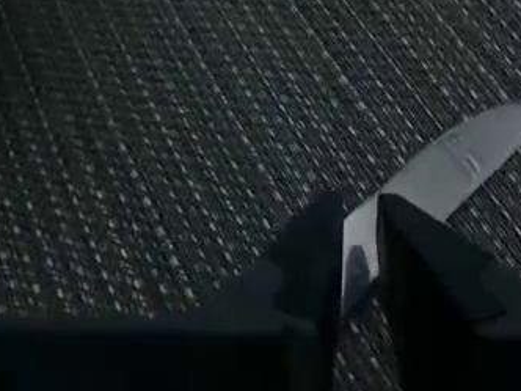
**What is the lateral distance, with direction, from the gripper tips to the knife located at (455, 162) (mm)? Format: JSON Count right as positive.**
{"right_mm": 33}

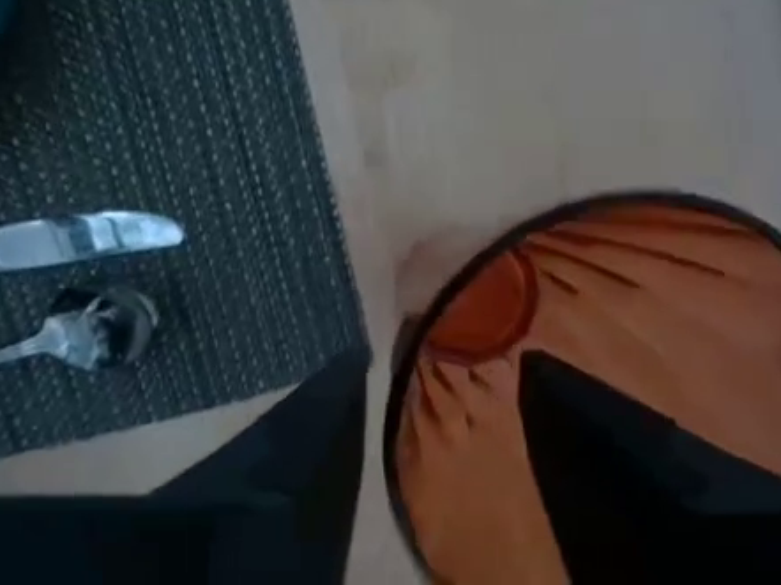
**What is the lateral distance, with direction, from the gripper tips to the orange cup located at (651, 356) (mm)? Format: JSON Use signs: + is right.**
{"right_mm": 112}

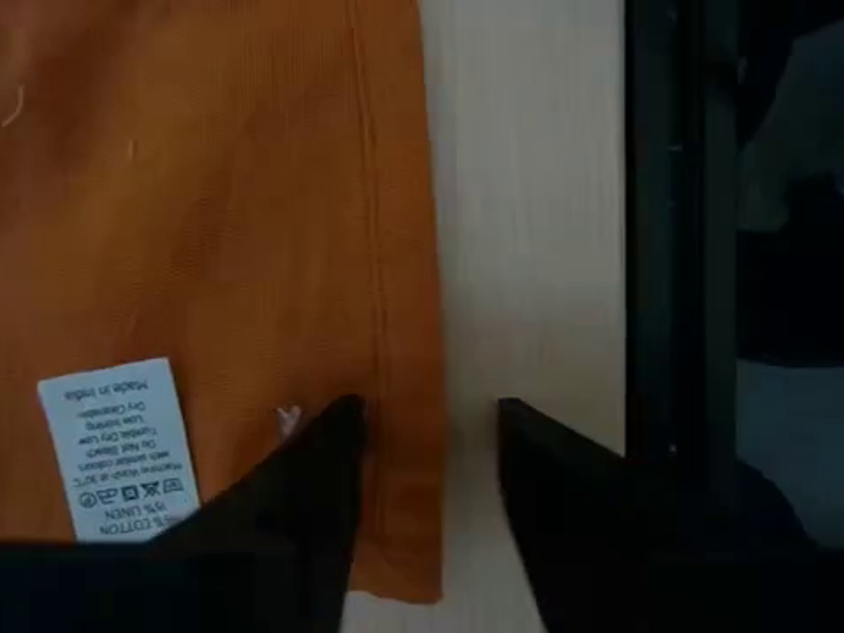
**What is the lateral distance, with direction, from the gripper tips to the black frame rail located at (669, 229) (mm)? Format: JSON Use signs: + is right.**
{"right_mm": 44}

